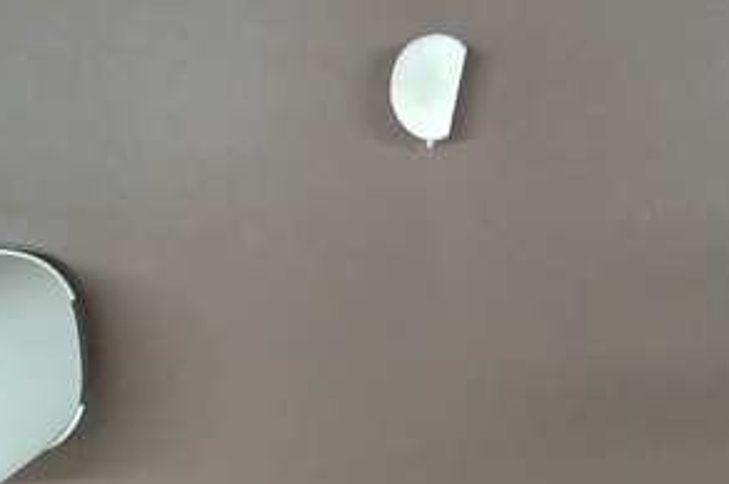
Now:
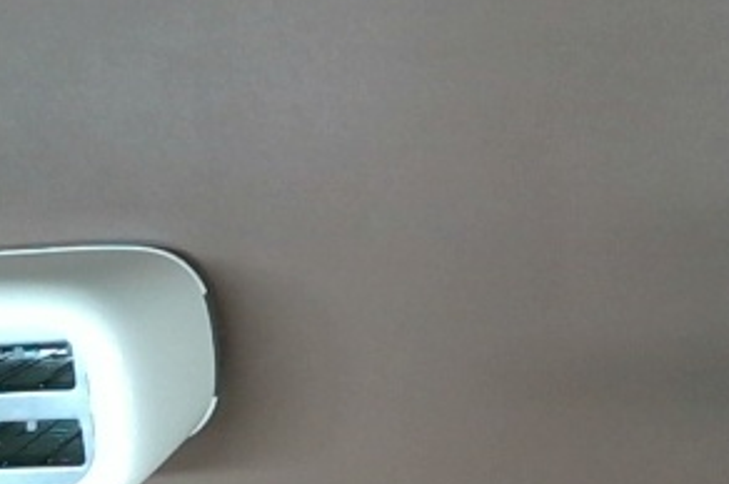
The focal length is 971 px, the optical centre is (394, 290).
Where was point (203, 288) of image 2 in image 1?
[71, 294]
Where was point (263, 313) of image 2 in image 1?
[134, 321]
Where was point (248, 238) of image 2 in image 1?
[121, 245]
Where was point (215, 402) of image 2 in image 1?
[82, 411]
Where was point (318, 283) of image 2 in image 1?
[191, 292]
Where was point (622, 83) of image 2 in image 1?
[497, 102]
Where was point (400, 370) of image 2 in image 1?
[272, 382]
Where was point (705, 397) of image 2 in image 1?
[575, 416]
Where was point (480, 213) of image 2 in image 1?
[355, 226]
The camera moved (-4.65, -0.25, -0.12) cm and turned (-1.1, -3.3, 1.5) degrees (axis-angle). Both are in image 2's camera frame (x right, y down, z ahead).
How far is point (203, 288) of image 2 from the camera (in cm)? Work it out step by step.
Same point in image 1: (71, 294)
Lens distortion: small
Corrected for the turn = (71, 294) rotated by (1.1, 3.3, -1.5) degrees = (132, 283)
Parallax in x = 132 - 203 = -71 px
Pixels from centre = 132 - 394 = -262 px
Depth = (focal length × move right - pixels from centre × move ahead) / parallax = (971 × (-4.65) - (-262) × (-0.12)) / (-71) = (-4515.15 - 31.44) / (-71) = -4546.59 / (-71) = 64.0 cm
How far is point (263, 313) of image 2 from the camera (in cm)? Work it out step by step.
Same point in image 1: (134, 321)
Lens distortion: small
Corrected for the turn = (134, 321) rotated by (1.1, 3.3, -1.5) degrees = (194, 308)
Parallax in x = 194 - 263 = -69 px
Pixels from centre = 194 - 394 = -200 px
Depth = (focal length × move right - pixels from centre × move ahead) / parallax = (971 × (-4.65) - (-200) × (-0.12)) / (-69) = (-4515.15 - 24) / (-69) = -4539.15 / (-69) = 65.8 cm
